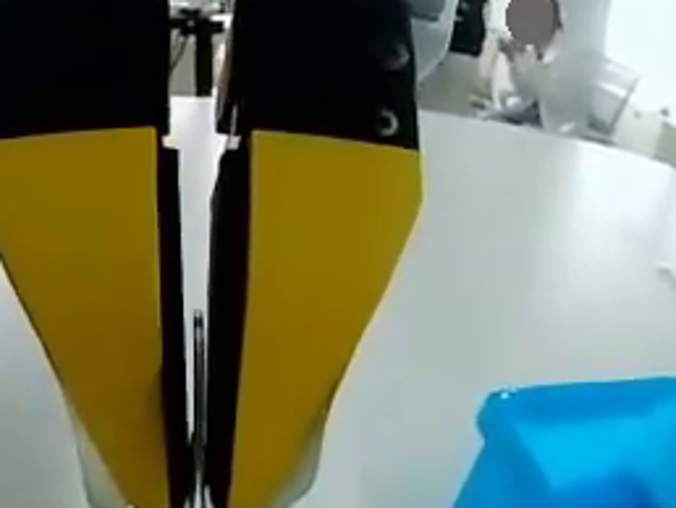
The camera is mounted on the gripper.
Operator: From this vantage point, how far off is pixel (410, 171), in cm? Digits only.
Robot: 6
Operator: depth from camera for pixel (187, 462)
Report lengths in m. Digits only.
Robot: 0.06
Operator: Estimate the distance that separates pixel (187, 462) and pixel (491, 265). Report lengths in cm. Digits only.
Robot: 34
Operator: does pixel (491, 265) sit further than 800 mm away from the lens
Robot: No
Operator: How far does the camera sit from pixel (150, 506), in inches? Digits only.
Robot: 2
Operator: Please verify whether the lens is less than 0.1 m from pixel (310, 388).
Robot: Yes
